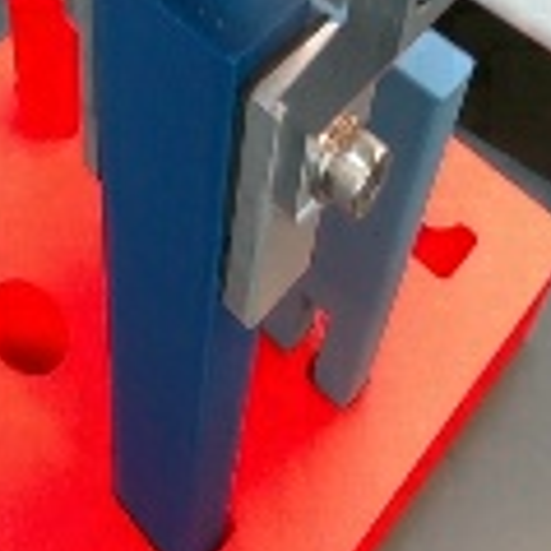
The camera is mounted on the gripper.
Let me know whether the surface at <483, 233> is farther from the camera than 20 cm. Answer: Yes.
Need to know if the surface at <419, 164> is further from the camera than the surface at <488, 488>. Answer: No.
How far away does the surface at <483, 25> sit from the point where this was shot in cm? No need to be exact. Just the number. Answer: 38
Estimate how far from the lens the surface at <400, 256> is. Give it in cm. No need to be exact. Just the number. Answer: 22
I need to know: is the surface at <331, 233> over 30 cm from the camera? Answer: No.
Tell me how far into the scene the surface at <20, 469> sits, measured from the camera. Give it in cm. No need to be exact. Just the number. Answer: 22
